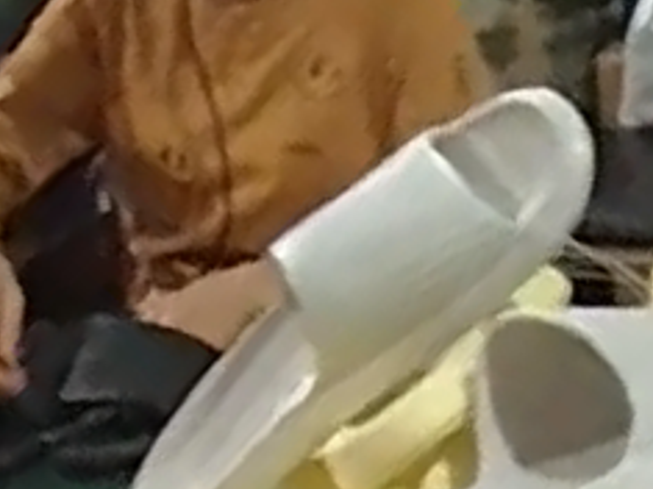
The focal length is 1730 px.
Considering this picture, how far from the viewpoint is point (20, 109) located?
4.852 ft

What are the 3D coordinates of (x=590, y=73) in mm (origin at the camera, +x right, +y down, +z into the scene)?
(383, -248, 2497)

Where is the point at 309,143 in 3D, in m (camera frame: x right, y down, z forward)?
(-0.013, -0.081, 1.376)

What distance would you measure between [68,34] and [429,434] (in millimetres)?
850

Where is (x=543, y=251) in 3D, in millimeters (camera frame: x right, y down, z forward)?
(95, 3, 754)

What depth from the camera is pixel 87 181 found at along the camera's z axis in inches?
63.56

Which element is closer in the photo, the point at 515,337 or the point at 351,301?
the point at 515,337

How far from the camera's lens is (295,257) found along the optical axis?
797mm

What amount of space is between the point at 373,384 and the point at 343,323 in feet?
0.108

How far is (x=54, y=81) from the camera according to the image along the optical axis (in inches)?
59.04

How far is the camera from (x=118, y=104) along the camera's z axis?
1510mm

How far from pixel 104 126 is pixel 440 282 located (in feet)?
2.685

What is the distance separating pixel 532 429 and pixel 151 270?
0.814m

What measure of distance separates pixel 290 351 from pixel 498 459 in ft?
0.486

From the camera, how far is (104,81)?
1485 millimetres

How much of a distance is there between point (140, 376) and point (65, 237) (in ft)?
1.420

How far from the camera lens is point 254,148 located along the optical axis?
1.396 metres

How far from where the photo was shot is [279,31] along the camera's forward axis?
1424 millimetres

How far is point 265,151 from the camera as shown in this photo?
4.577 feet
